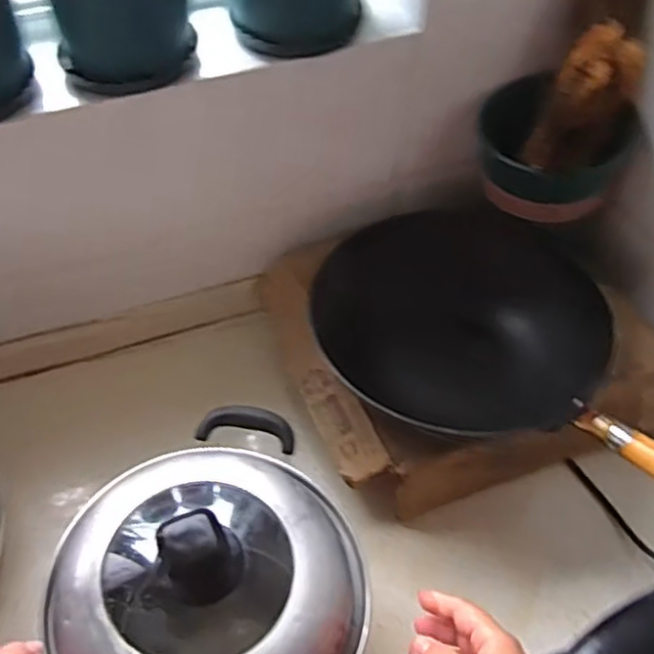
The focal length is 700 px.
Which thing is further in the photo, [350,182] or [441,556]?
[350,182]

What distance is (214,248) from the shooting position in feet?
3.252

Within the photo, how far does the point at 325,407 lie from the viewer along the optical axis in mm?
790

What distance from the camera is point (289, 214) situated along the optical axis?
98.9 centimetres

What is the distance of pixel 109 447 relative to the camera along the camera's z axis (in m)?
0.860

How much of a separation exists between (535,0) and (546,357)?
0.374 m

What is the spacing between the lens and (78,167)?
34.44 inches

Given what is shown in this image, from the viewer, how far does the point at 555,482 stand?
2.660ft

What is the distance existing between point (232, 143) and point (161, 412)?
14.28 inches

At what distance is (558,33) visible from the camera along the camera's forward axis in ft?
2.655

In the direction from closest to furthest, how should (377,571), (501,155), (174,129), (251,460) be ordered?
(251,460)
(377,571)
(501,155)
(174,129)

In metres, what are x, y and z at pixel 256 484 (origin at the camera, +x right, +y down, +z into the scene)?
(-0.061, 0.135, 0.586)

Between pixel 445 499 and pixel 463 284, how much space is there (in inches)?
9.49

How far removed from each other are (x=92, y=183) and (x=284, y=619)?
2.019 ft

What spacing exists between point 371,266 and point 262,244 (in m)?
0.235

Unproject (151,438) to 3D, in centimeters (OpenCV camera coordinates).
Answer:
(-22.9, 14.6, 88.5)

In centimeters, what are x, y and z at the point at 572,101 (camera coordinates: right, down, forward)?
(20.7, -19.0, 64.0)

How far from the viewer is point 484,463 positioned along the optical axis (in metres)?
0.788

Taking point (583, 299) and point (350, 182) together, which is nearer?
point (583, 299)

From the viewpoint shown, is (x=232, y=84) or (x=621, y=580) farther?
(x=232, y=84)

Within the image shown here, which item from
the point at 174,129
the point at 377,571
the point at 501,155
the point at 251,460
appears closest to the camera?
the point at 251,460

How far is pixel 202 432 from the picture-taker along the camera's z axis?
0.681m

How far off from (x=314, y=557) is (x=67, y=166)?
58.4cm
